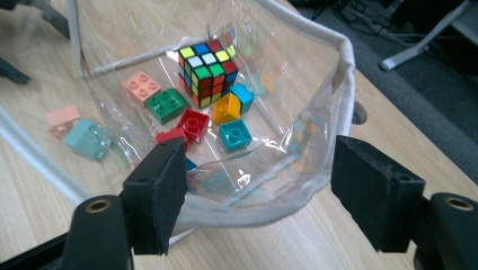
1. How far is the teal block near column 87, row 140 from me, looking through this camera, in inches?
10.1 in
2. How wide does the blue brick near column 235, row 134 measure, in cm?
3.4 cm
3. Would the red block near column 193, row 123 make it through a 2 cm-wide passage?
No
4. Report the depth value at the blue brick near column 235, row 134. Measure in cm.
31.1 cm
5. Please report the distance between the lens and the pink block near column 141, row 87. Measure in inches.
12.1 in
